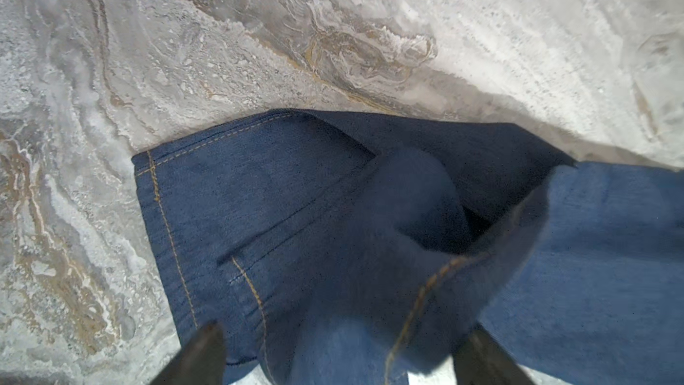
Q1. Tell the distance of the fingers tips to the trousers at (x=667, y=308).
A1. 29.0 centimeters.

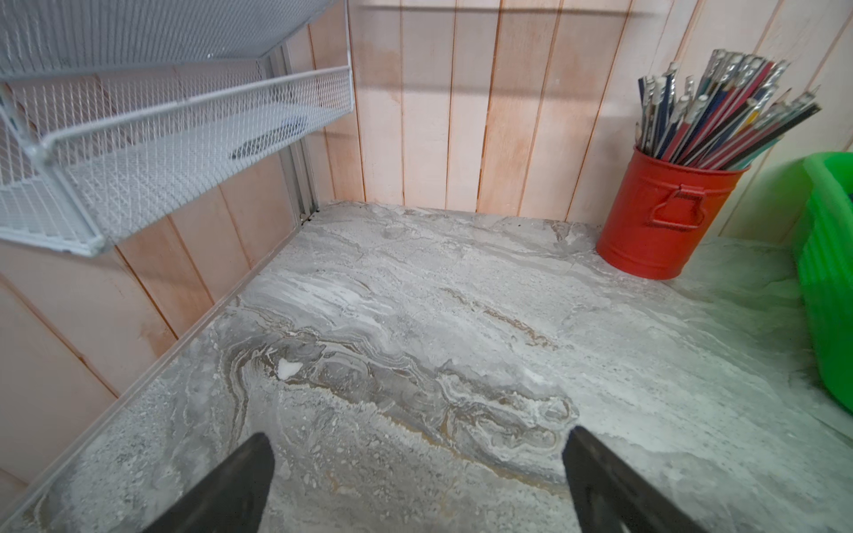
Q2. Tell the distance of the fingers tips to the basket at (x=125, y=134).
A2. 18.2 centimeters.

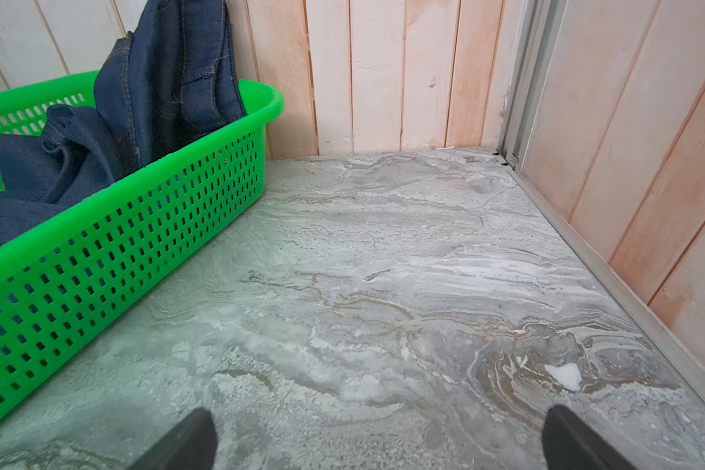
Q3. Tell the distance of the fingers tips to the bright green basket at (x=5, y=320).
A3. 21.2 centimeters.

